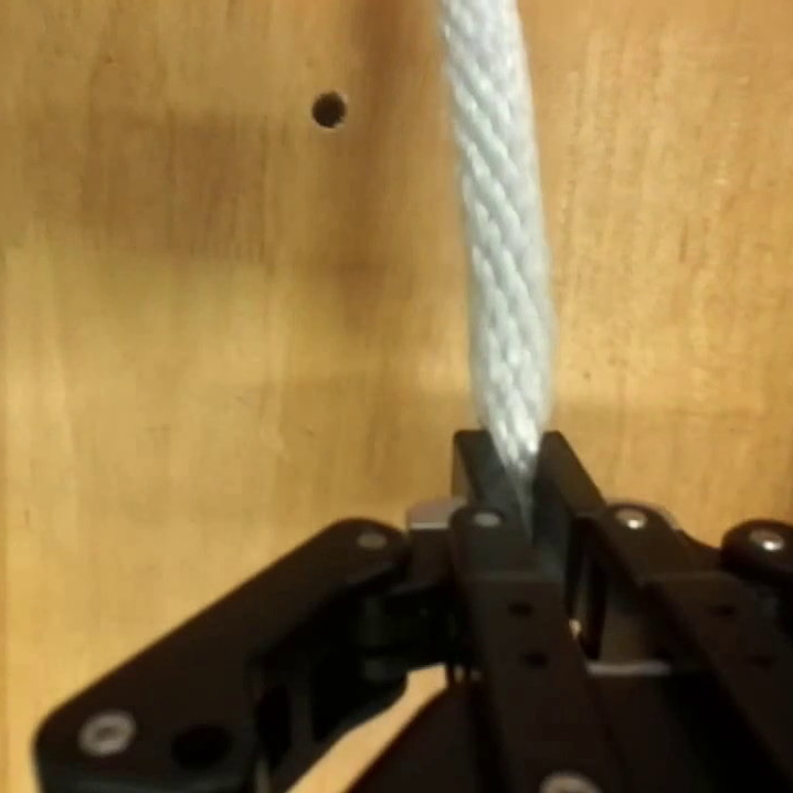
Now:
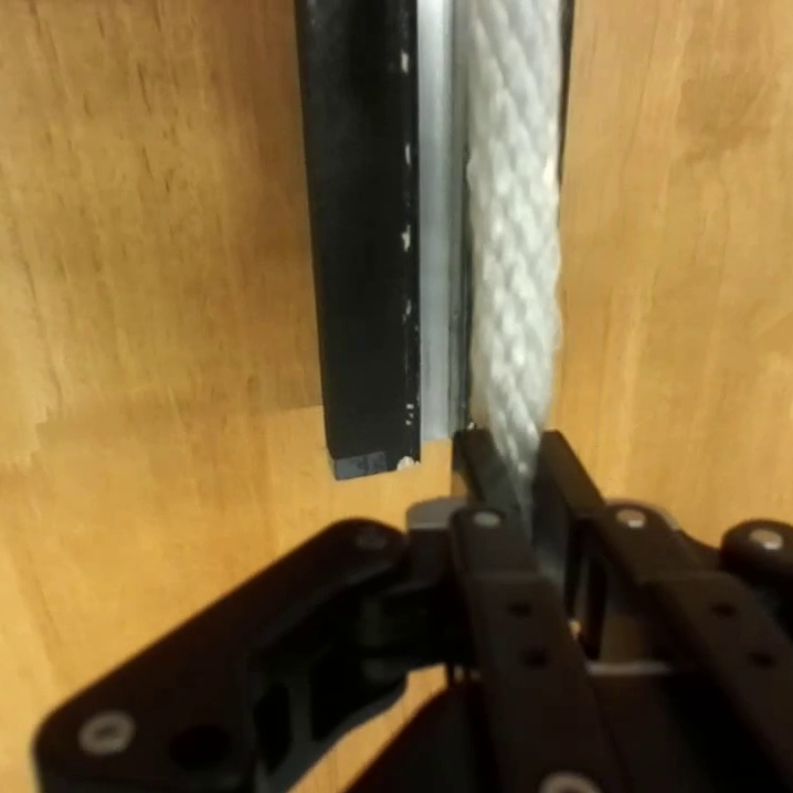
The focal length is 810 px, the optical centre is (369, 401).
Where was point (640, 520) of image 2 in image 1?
on the gripper
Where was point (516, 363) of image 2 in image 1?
moved
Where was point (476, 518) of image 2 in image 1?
on the gripper
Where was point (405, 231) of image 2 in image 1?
out of view
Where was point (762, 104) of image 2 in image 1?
out of view
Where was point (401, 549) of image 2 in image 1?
on the gripper
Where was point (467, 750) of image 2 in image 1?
on the gripper
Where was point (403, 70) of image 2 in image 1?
out of view
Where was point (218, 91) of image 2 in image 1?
hidden
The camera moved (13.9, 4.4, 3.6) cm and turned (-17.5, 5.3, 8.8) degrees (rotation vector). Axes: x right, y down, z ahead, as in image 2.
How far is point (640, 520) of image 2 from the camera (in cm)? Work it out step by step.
Match in image 1: it moves with the camera, so can't triangulate
Depth ≈ 12.7 cm
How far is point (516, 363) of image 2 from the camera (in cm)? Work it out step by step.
Match in image 1: it moved, so can't triangulate
Depth ≈ 16.0 cm
